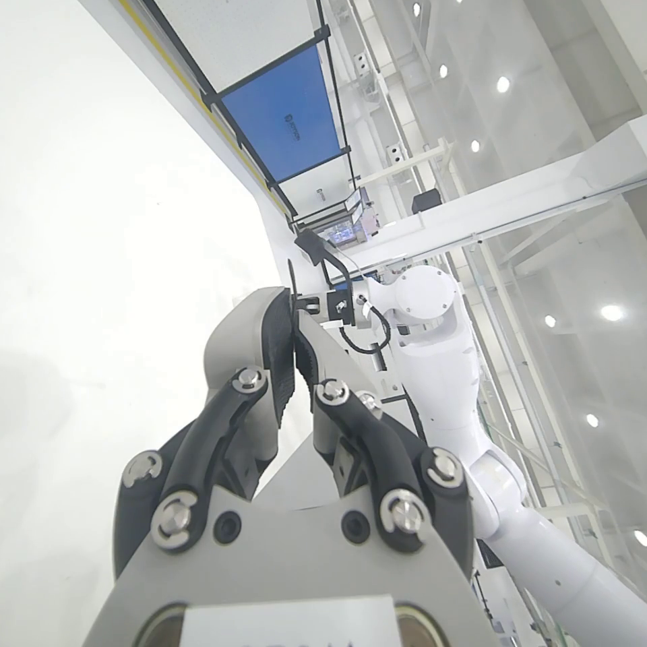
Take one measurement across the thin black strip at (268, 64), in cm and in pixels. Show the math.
Real span ~ 77.2 cm
Endpoints: (204, 102), (329, 29)
Span in pixels = sqrt((329 - 204)**2 + (102 - 29)**2) = 145 px
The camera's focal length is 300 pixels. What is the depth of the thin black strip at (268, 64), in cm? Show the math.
Depth = focal length * real span / span in pixels = 300 * 77.2 / 145 = 159.7 cm
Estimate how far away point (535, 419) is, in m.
3.961
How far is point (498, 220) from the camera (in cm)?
267.3
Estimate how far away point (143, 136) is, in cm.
36.0
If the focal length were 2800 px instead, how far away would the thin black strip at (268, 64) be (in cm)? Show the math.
Depth = focal length * real span / span in pixels = 2800 * 77.2 / 145 = 1490.8 cm
